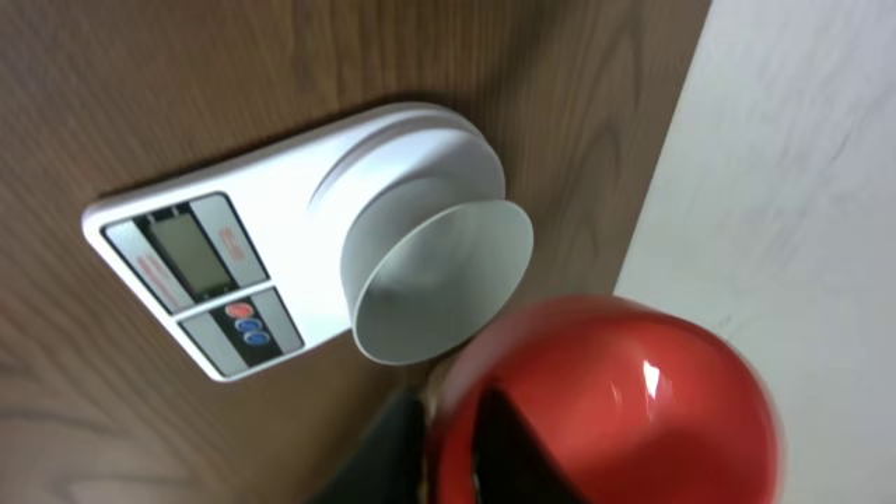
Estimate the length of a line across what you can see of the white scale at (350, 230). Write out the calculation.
Actual size ≈ 19.6 cm
Opposite edges: (156, 316), (502, 199)
Size in the image = sqrt((502 - 156)^2 + (316 - 199)^2) = 365 px
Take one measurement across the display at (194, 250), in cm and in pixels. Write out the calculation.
Actual size ≈ 2.1 cm
Opposite edges: (172, 265), (207, 242)
Size in the image = sqrt((207 - 172)^2 + (265 - 242)^2) = 42 px
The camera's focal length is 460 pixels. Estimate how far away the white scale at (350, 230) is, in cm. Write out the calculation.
Depth = focal length * actual size / size in the image = 460 * 19.6 / 365 = 24.7 cm
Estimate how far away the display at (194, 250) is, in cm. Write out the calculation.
Depth = focal length * actual size / size in the image = 460 * 2.1 / 42 = 23.0 cm
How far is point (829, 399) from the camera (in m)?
0.451
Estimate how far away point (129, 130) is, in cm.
19.6
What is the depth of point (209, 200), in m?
0.213
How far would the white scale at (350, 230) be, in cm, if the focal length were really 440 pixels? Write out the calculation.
Depth = focal length * actual size / size in the image = 440 * 19.6 / 365 = 23.6 cm
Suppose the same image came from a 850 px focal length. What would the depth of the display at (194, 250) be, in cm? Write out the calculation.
Depth = focal length * actual size / size in the image = 850 * 2.1 / 42 = 42.5 cm
